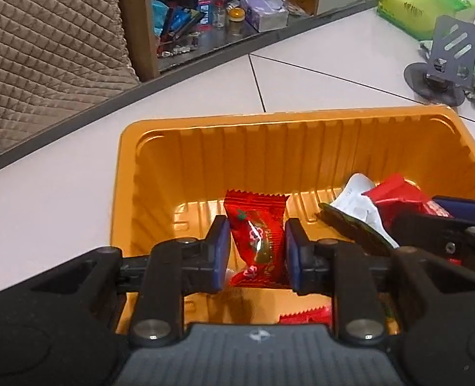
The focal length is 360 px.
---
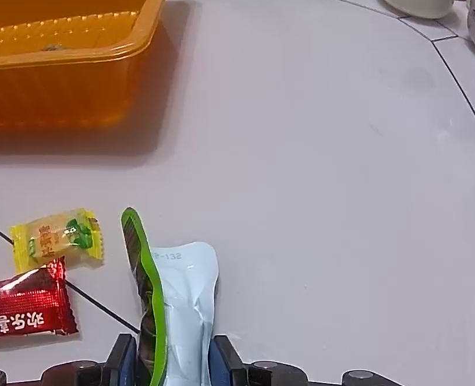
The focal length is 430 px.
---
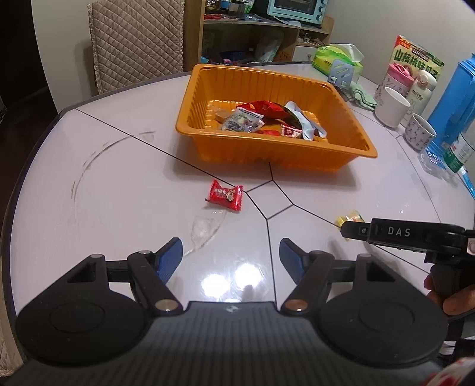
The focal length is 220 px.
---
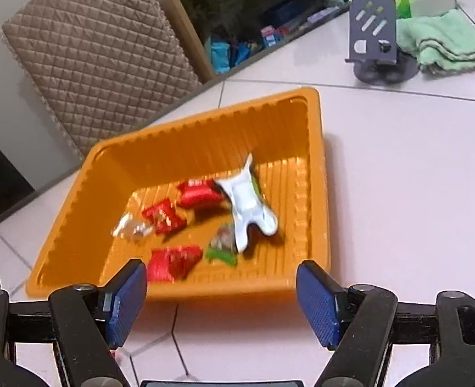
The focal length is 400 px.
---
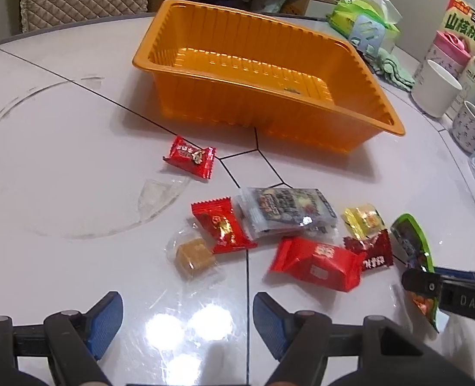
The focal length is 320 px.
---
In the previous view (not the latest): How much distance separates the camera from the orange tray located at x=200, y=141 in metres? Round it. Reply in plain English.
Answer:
Roughly 0.44 m from the viewpoint.
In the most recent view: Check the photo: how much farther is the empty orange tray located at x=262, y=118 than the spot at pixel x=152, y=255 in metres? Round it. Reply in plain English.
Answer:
About 0.10 m further away.
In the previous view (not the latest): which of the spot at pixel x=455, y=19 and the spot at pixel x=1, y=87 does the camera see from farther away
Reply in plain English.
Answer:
The spot at pixel x=1, y=87 sits farther back.
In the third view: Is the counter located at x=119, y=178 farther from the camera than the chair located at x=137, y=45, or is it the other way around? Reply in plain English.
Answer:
The chair is the more distant one.
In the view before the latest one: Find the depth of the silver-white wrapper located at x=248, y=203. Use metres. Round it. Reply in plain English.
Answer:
About 0.38 m.
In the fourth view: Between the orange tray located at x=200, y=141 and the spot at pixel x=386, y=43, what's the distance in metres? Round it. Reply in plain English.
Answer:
Somewhere around 0.24 m.
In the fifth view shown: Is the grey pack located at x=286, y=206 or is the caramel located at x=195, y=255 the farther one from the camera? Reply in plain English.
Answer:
I'd go with the grey pack.
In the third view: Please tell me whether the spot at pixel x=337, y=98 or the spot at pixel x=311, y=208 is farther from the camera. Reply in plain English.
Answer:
The more distant is the spot at pixel x=337, y=98.
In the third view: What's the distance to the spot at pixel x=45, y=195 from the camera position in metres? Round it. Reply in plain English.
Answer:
Somewhere near 0.24 m.
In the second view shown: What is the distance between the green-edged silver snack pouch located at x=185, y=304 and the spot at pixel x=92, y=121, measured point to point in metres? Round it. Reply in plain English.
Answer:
Looks like 0.17 m.
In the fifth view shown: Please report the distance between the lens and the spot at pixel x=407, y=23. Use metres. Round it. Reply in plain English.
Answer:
It's about 1.10 m away.
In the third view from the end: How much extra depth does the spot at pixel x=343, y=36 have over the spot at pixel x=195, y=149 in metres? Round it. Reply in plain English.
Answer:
0.70 m.
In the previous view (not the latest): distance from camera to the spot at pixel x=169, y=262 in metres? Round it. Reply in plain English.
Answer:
The camera is 0.36 m from the spot at pixel x=169, y=262.
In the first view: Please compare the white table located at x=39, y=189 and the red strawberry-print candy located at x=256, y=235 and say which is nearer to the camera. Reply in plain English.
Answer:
Looks like the red strawberry-print candy.
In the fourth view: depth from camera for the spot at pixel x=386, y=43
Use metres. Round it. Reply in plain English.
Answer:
Somewhere near 0.43 m.
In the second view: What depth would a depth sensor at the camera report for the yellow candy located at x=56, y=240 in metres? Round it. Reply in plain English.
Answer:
It's roughly 0.19 m from the lens.
